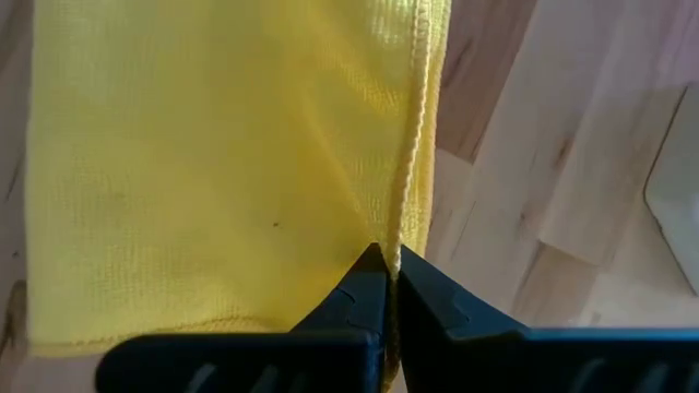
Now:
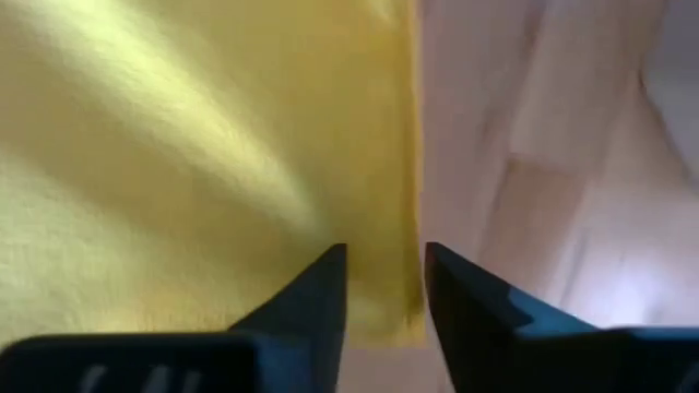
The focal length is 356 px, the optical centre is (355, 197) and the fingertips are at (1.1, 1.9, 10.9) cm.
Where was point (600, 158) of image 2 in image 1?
[608, 251]
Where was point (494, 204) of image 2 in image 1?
[524, 277]
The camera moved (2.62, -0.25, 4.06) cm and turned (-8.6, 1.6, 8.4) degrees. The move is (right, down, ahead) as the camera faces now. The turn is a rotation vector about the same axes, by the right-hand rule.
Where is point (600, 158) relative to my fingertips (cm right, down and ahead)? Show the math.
Same point in image 1: (608, 251)
Lens distortion: small
With the camera's turn undone = (608, 251) rotated by (8.6, -1.6, -8.4) degrees = (594, 161)
Parallax in x = 594 - 600 = -6 px, too small to triangulate
Depth ≈ 13.8 cm
Right of the camera = (x - centre x) * depth / focal length = (600 - 355) * 13.8 / 356 = 9.5 cm
Down from the camera = (y - centre y) * depth / focal length = (158 - 197) * 13.8 / 356 = -1.5 cm
Offset = (right, down, depth) - fingertips = (9.5, -1.5, 13.8) - (1.1, 1.9, 10.9) = (8.4, -3.4, 2.9) cm
Is that point where the fingertips would close? no
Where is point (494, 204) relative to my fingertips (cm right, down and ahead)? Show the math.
Same point in image 1: (524, 277)
Lens distortion: small, but the shift is too small to rely on once the turn is undone
Depth ≈ 12.9 cm
Right of the camera = (x - centre x) * depth / focal length = (494 - 355) * 12.9 / 356 = 5.0 cm
Down from the camera = (y - centre y) * depth / focal length = (204 - 197) * 12.9 / 356 = 0.3 cm
Offset = (right, down, depth) - fingertips = (5.0, 0.3, 12.9) - (1.1, 1.9, 10.9) = (3.9, -1.6, 2.0) cm
Is that point where the fingertips would close? no
